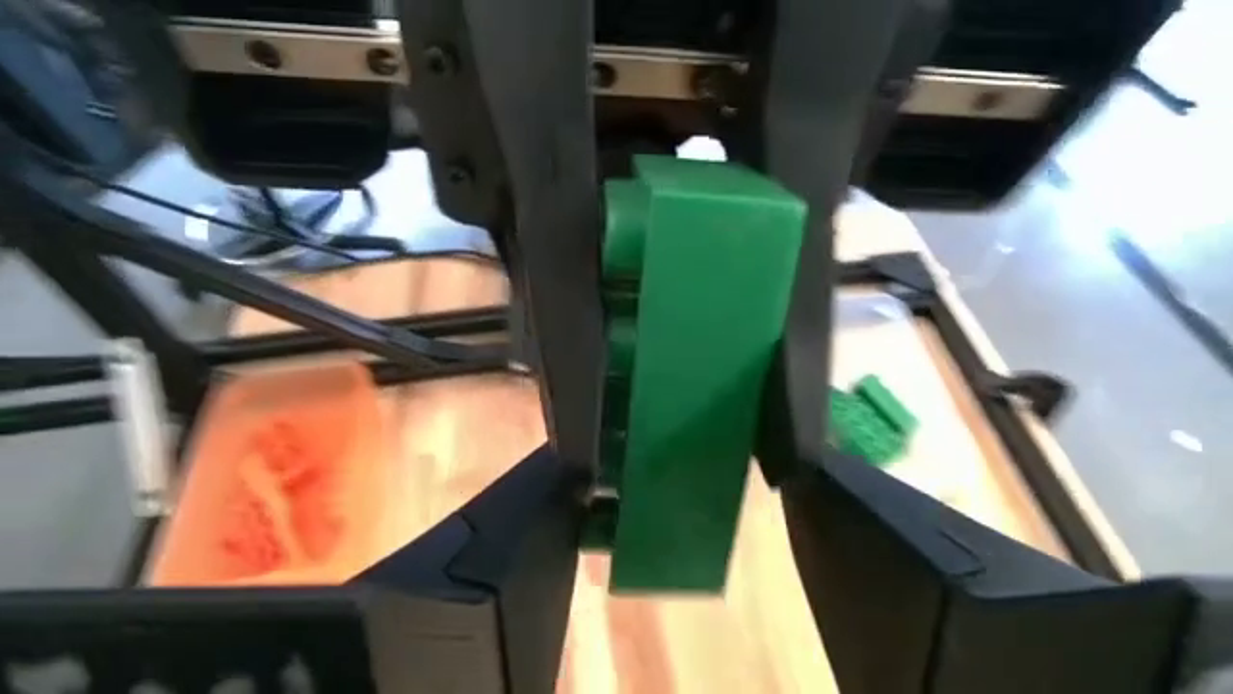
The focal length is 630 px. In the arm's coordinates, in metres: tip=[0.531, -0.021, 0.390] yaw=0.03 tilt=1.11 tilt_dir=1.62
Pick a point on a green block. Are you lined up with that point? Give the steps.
Green block: pixel (704, 220)
Spot straight below the gripper: (688, 455)
Offset right in the image ~ 0.001 m
Offset up in the image ~ 0.007 m
Image right, in the arm's axes = (cos(yaw), sin(yaw)) = (cos(0.03), sin(0.03)) = (1.000, 0.030)
Image up, in the arm's axes = (-sin(yaw), cos(yaw)) = (-0.030, 1.000)
Move = offset right * image right + offset up * image up = 0.001 * (1.000, 0.030) + 0.007 * (-0.030, 1.000) = (0.001, 0.007) m
Goal = tip + move = (0.531, -0.021) + (0.001, 0.007) = (0.532, -0.014) m
Distance to move = sqrt(0.001**2 + 0.007**2) = 0.007 m
Lined up (within 0.02 m)? 0.007 < 0.02, so yes
